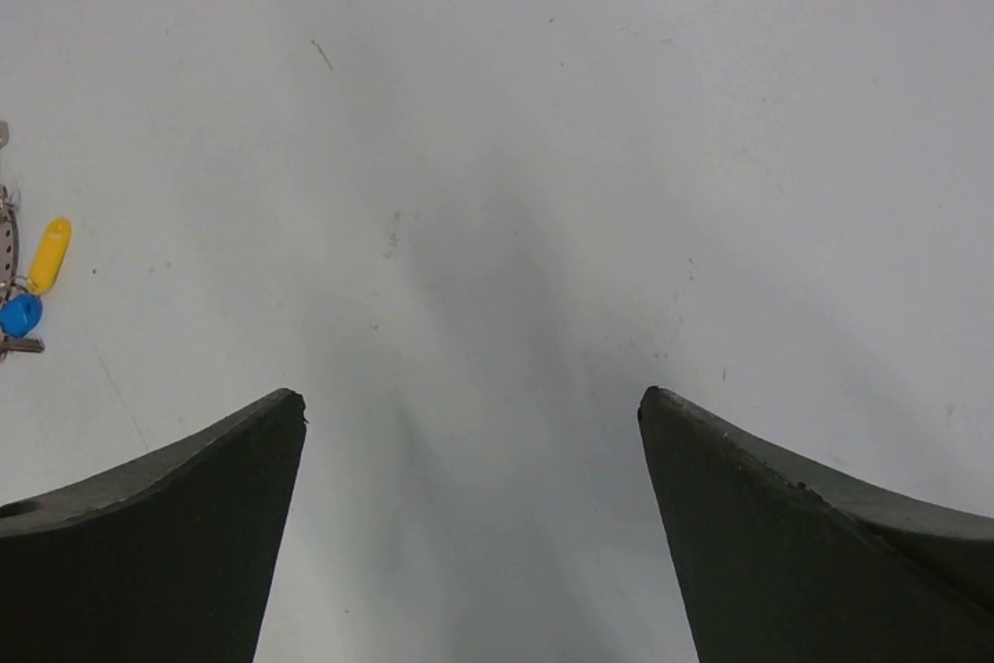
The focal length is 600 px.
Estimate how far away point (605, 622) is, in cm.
21.0
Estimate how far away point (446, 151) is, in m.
0.27
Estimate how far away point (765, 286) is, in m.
0.21
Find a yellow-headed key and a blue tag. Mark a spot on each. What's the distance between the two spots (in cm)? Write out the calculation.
Yellow-headed key: pixel (57, 238), depth ≈ 35.4 cm
Blue tag: pixel (20, 314), depth ≈ 35.1 cm
Gap in the image plane ≈ 5.0 cm
Depth gap = 35.4 - 35.1 = 0.3 cm
Straight-line distance = sqrt(gap in the image plane^2 + depth gap^2) = sqrt(5.0^2 + 0.3^2) = 5.0 cm
